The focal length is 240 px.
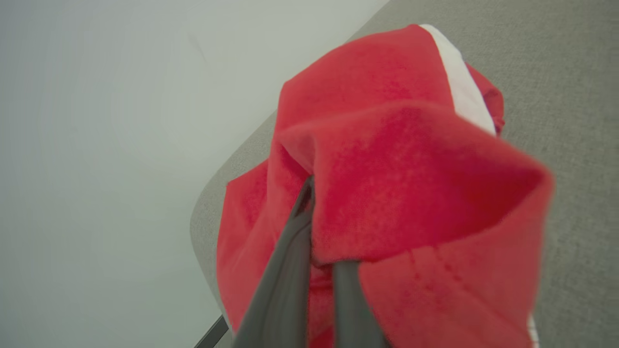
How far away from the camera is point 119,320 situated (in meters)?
0.436

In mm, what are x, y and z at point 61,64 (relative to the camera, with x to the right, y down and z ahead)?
(-287, -125, 260)

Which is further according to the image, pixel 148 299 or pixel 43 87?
pixel 148 299

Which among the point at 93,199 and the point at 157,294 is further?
the point at 157,294

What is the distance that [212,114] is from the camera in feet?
1.293

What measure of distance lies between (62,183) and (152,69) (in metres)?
0.194

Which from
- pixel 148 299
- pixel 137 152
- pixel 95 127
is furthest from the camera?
pixel 148 299

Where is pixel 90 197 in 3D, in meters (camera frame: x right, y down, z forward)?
(-0.314, 0.037, 0.331)

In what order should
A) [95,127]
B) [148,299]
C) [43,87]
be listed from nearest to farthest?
1. [43,87]
2. [95,127]
3. [148,299]

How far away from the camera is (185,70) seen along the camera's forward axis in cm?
34.3

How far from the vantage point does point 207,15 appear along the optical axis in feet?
1.087

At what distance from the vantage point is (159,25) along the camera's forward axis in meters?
0.303

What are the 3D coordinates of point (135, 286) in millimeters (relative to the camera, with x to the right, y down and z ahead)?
(-322, 213, 430)

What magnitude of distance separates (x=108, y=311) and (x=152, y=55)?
0.449m

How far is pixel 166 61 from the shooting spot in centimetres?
32.4

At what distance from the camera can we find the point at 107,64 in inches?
11.27

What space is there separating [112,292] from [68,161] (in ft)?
0.834

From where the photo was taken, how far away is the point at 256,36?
15.18 inches

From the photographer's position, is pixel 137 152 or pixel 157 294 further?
pixel 157 294

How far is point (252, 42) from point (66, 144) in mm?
295

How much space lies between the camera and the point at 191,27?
0.326m

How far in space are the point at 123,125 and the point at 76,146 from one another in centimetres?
6.0

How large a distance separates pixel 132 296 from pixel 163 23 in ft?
1.540
